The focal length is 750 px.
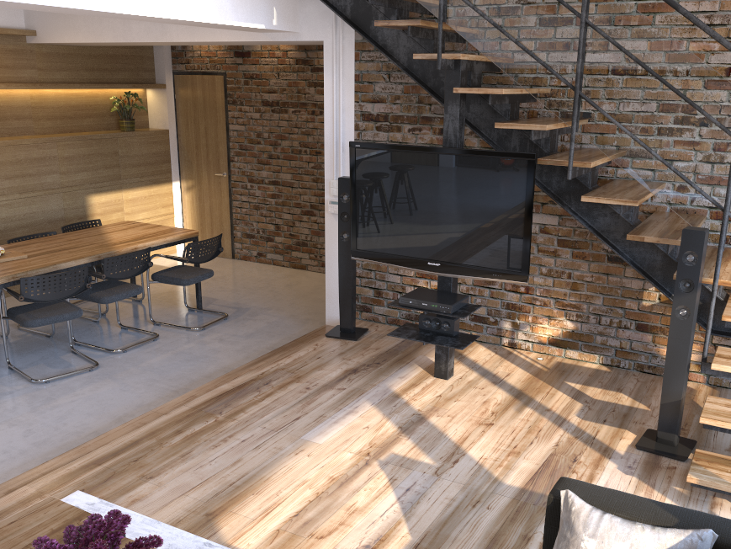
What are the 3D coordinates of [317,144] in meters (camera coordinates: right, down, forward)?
(-0.51, -1.38, 8.04)

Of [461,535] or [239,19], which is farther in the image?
[239,19]

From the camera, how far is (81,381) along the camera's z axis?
5336mm

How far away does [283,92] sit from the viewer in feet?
26.6

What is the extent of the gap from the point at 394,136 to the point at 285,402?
2204 mm

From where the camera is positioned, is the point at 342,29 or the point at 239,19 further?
the point at 342,29

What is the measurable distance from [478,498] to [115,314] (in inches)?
175

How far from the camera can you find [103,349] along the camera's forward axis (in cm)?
590

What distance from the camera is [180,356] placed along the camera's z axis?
5.83 m

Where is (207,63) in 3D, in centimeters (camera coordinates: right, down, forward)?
(-177, -236, 855)

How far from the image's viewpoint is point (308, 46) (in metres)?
7.84

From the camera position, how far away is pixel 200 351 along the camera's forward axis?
5.94 m

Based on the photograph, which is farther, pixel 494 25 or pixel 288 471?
pixel 494 25

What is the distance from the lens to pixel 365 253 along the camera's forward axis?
482 cm

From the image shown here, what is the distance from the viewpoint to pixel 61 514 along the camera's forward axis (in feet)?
8.91

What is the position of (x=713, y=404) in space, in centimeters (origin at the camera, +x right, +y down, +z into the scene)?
(173, 65, 363)

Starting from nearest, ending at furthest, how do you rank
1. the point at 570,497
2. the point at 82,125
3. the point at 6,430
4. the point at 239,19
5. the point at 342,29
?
the point at 570,497, the point at 6,430, the point at 239,19, the point at 342,29, the point at 82,125

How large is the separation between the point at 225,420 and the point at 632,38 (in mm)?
2984

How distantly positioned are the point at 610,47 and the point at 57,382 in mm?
4200

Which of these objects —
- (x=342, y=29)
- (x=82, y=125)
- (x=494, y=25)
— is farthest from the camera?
(x=82, y=125)

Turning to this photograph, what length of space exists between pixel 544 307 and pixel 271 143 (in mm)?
4197

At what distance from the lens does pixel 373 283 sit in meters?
5.96

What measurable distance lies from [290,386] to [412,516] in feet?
5.35
